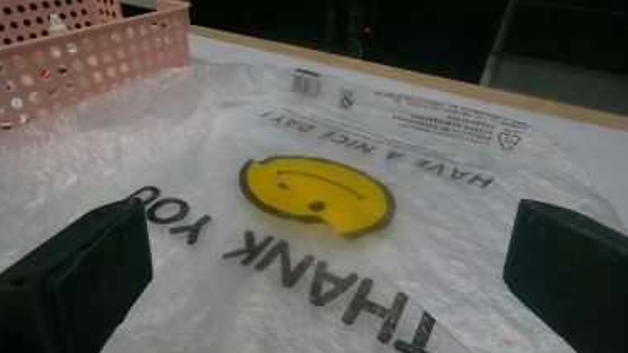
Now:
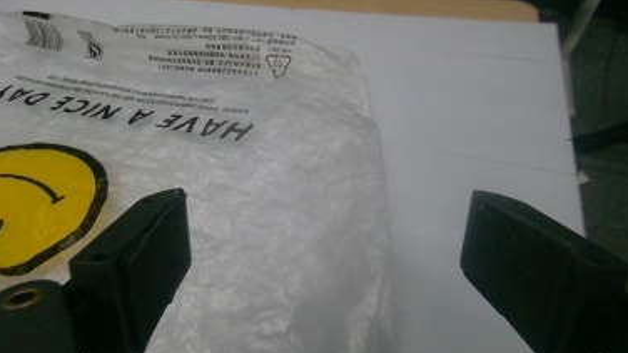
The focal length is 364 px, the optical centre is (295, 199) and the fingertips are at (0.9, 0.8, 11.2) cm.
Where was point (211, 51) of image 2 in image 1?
[450, 121]
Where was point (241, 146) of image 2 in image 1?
[488, 192]
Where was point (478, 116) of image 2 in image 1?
out of view
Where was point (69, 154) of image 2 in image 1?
[350, 170]
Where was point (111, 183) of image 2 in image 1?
[395, 196]
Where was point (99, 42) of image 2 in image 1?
[354, 99]
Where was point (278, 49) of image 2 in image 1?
[510, 130]
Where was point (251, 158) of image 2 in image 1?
[499, 201]
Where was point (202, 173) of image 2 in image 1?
[462, 204]
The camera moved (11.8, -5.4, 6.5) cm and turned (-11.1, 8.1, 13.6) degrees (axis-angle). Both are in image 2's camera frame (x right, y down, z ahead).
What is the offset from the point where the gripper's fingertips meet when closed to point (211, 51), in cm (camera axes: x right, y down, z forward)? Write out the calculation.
In image 1: (450, 121)
Lens distortion: small
Corrected for the turn = (450, 121) rotated by (11.1, -8.1, -13.6) degrees = (370, 19)
Parallax in x = 370 − 211 = 159 px
Pixels from centre = 370 − 295 = 75 px
Depth = (focal length × move right − pixels from centre × move ahead) / parallax = (364 × 11.8 − 75 × 6.5) / 159 = (4295.2 − 487.5) / 159 = 3807.7 / 159 = 23.9 cm
Right of the camera ≈ -5.6 cm
Down from the camera ≈ -9.9 cm
Offset = (right, down, depth) − fingertips = (-5.6, -9.9, 23.9) − (0.9, 0.8, 11.2) = (-6.5, -10.7, 12.7) cm
Between the fingers? no
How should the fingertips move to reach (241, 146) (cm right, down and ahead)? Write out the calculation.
In image 1: (488, 192)
Lens distortion: small
Corrected for the turn = (488, 192) rotated by (11.1, -8.1, -13.6) degrees = (417, 85)
Parallax in x = 417 − 241 = 176 px
Pixels from centre = 417 − 295 = 122 px
Depth = (focal length × move right − pixels from centre × move ahead) / parallax = (364 × 11.8 − 122 × 6.5) / 176 = (4295.2 − 793) / 176 = 3502.2 / 176 = 19.9 cm
Right of the camera = (x − centre x) × depth / focal length = (241 − 295) × 19.9 / 364 = -3.0 cm
Down from the camera = (y − centre y) × depth / focal length = (146 − 199) × 19.9 / 364 = -2.9 cm
Offset = (right, down, depth) − fingertips = (-3.0, -2.9, 19.9) − (0.9, 0.8, 11.2) = (-3.9, -3.7, 8.7) cm
Between the fingers? no
